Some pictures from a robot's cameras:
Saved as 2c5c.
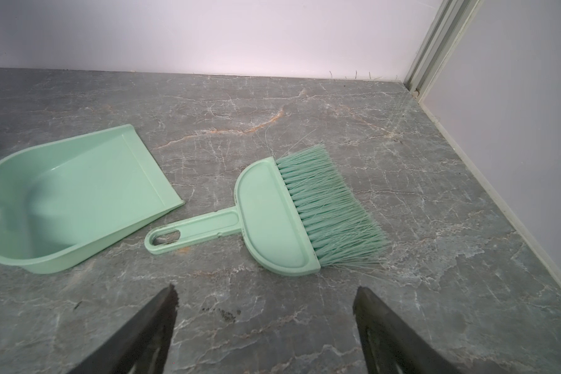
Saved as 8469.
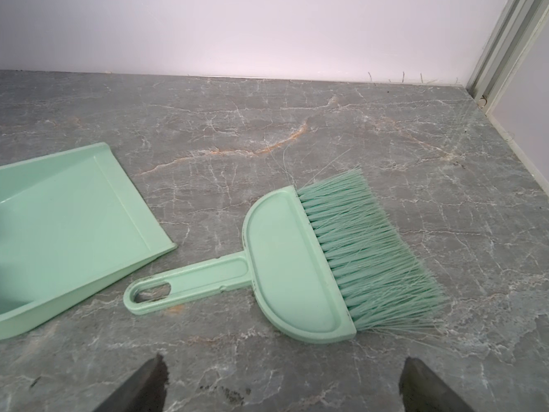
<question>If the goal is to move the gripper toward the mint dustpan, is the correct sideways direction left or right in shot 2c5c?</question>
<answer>left</answer>
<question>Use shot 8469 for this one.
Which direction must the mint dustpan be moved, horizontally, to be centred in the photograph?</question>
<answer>right</answer>
